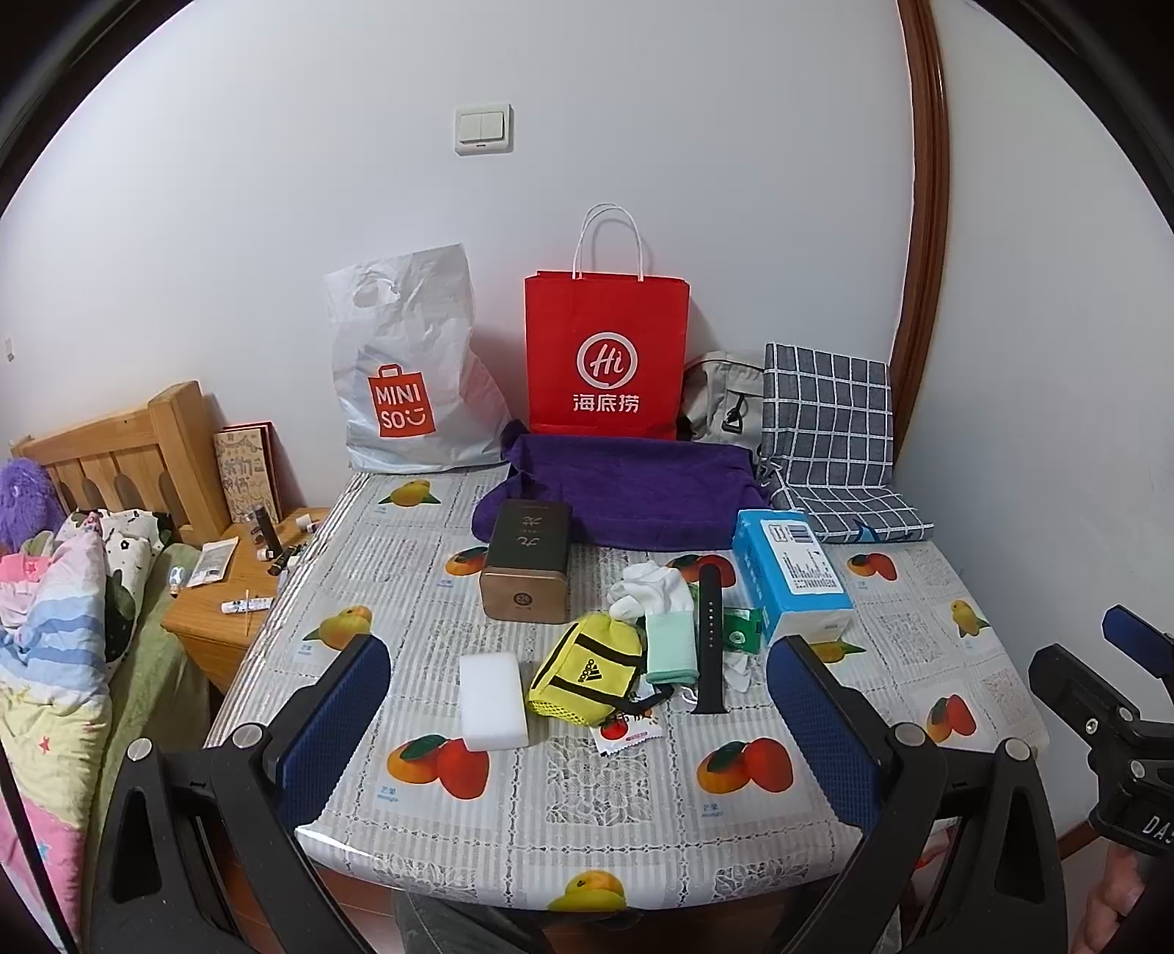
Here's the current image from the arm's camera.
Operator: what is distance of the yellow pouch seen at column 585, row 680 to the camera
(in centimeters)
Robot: 36 centimeters
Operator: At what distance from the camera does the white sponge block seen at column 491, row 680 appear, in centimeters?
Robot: 34 centimeters
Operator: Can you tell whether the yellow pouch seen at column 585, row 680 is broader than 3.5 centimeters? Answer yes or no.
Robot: yes
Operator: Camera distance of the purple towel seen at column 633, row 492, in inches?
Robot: 24 inches
